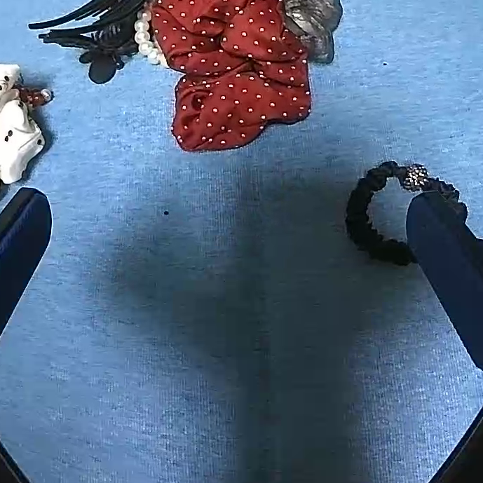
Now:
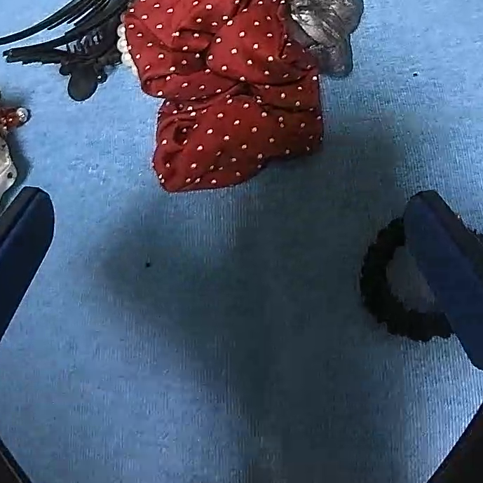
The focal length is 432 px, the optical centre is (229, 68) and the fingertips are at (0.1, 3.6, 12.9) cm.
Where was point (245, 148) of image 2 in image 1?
[251, 111]
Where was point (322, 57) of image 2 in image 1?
[310, 46]
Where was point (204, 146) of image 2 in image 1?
[218, 109]
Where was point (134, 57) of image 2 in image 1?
[159, 41]
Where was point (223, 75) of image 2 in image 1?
[234, 54]
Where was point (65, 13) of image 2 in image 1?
[89, 8]
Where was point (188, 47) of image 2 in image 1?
[205, 31]
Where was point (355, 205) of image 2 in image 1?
[338, 160]
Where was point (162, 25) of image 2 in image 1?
[185, 14]
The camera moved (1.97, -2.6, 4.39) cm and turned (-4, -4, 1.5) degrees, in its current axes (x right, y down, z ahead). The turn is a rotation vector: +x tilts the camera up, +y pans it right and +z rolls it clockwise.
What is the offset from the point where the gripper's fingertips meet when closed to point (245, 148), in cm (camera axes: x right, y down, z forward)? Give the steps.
Match in image 1: (251, 111)
Lens distortion: small
Corrected for the turn = (251, 111) rotated by (4, 4, -1.5) degrees = (282, 80)
Parallax in y = 80 - 148 = -68 px
Pixels from centre = 80 - 68 = 12 px
Depth = (focal length * move down - pixels from centre * move ahead) / parallax = (432 * (-2.6) - 12 * 4.39) / (-68) = (-1123.2 - 52.68) / (-68) = -1175.88 / (-68) = 17.3 cm
Right of the camera = (x - centre x) * depth / focal length = (245 - 229) * 17.3 / 432 = 0.6 cm
Down from the camera = (y - centre y) * depth / focal length = (148 - 68) * 17.3 / 432 = 3.2 cm
Offset = (right, down, depth) - fingertips = (0.6, 3.2, 17.3) - (0.1, 3.6, 12.9) = (0.5, -0.4, 4.4) cm
Between the fingers? no
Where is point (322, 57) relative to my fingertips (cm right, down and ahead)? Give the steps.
Match in image 1: (310, 46)
Lens distortion: small
Corrected for the turn = (310, 46) rotated by (4, 4, -1.5) degrees = (341, 12)
Parallax in y = 12 - 57 = -45 px
Pixels from centre = 12 - 68 = -56 px
Depth = (focal length * move down - pixels from centre * move ahead) / parallax = (432 * (-2.6) - (-56) * 4.39) / (-45) = (-1123.2 - (-245.84)) / (-45) = -877.36 / (-45) = 19.5 cm
Right of the camera = (x - centre x) * depth / focal length = (322 - 229) * 19.5 / 432 = 4.2 cm
Down from the camera = (y - centre y) * depth / focal length = (57 - 68) * 19.5 / 432 = -0.5 cm
Offset = (right, down, depth) - fingertips = (4.2, -0.5, 19.5) - (0.1, 3.6, 12.9) = (4.1, -4.1, 6.6) cm
Between the fingers? no
